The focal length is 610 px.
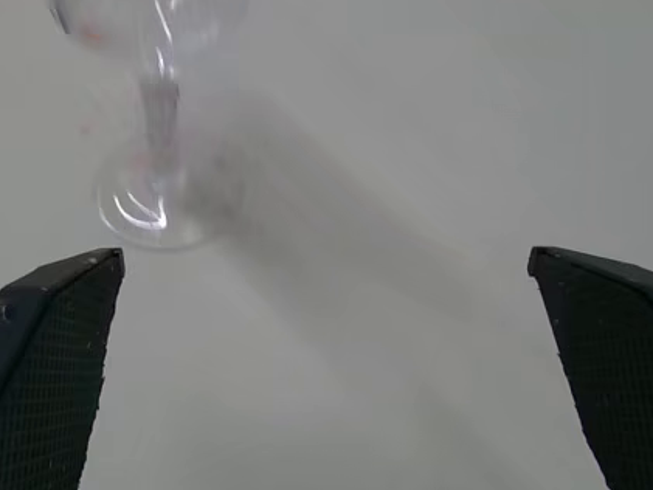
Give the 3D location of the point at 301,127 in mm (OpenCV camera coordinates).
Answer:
(-13, -61, 315)

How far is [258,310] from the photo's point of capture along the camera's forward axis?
0.255 meters

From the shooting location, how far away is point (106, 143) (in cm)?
29.2

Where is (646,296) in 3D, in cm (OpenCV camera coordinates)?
(3.9, 0.6, 7.9)

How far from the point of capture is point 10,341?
0.211 ft

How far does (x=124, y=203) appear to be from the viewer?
0.276m

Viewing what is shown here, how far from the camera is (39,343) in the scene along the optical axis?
67 mm

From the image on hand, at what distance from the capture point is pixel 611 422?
0.281 ft

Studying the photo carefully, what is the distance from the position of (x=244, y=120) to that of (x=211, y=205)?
5.7cm

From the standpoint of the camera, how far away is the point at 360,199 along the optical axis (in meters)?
0.294

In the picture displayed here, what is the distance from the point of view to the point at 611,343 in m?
0.086

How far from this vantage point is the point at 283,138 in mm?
310

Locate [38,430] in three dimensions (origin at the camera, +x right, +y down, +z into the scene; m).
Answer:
(-0.032, 0.021, 0.066)

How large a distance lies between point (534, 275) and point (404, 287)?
159 millimetres
